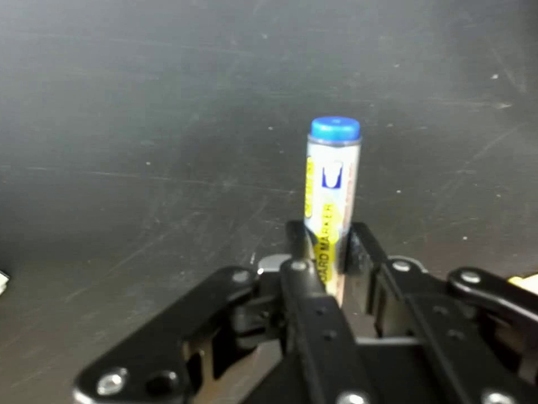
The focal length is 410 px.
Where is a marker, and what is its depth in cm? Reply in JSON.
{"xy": [333, 139], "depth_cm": 13.9}
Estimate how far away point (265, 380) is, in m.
0.086
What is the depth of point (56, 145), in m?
0.206
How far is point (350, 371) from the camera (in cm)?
7.6
